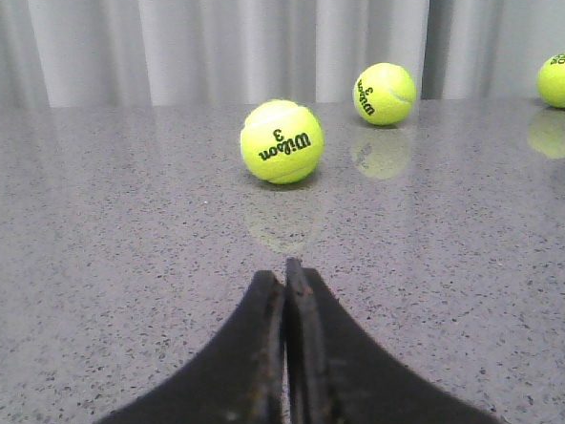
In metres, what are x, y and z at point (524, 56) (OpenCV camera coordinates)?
(0.310, -0.199, 0.601)

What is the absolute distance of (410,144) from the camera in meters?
0.463

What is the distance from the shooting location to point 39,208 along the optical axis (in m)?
0.350

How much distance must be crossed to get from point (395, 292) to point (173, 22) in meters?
0.463

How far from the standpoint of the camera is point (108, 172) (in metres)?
0.411

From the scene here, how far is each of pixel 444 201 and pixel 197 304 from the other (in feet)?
0.657

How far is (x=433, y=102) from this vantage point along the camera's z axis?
0.612 m

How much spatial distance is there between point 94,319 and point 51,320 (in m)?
0.021

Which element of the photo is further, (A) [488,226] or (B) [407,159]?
(B) [407,159]

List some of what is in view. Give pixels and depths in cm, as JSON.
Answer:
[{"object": "tennis ball", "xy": [281, 141], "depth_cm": 33.8}]

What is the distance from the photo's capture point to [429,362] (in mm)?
205

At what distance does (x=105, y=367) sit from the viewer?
0.681 feet

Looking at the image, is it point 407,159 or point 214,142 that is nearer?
point 407,159

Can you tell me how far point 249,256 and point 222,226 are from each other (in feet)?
0.142

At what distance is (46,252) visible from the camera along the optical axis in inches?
11.52

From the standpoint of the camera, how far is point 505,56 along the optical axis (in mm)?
609

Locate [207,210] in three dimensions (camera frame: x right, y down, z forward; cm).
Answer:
(-5.4, -0.1, 34.0)

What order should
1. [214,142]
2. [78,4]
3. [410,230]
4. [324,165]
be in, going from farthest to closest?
[78,4]
[214,142]
[324,165]
[410,230]
